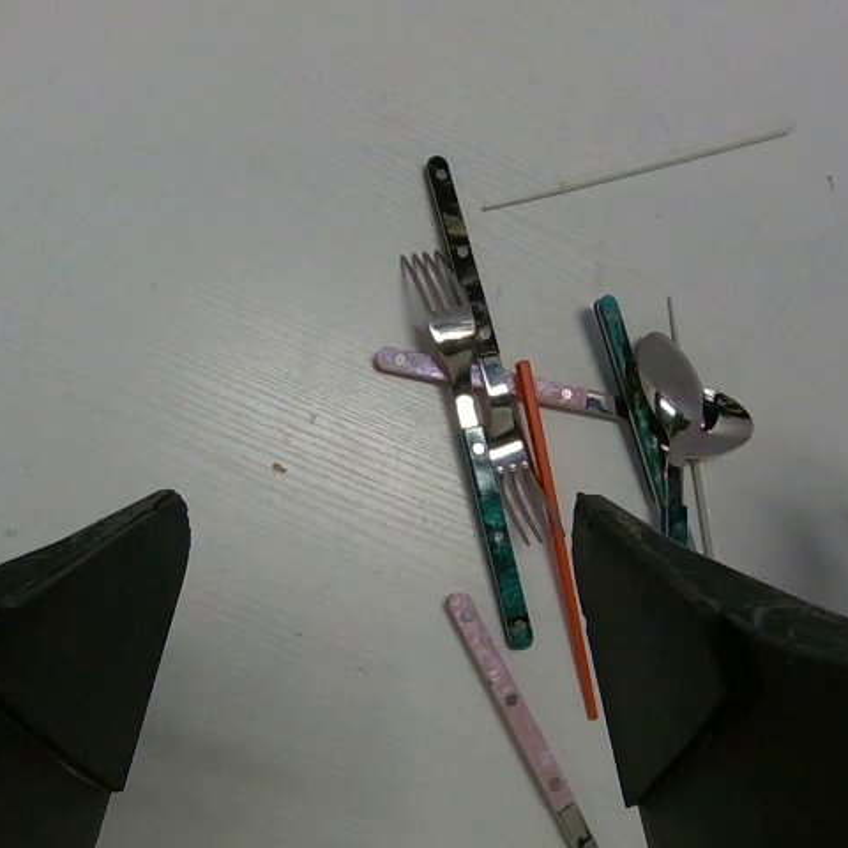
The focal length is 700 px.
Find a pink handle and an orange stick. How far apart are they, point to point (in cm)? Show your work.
Pink handle: pixel (460, 605), depth ≈ 34.0 cm
Orange stick: pixel (527, 389), depth ≈ 35.9 cm
Gap across the image ≈ 11.3 cm
Depth gap = 35.9 − 34.0 = 1.9 cm
Straight-line distance = √(gap across the image² + depth gap²) = √(11.3² + 1.9²) = 11.5 cm
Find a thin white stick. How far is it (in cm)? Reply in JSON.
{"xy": [787, 128], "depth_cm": 44.9}
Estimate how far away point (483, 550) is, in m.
0.35
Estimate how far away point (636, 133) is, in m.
0.42
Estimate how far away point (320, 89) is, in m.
0.37
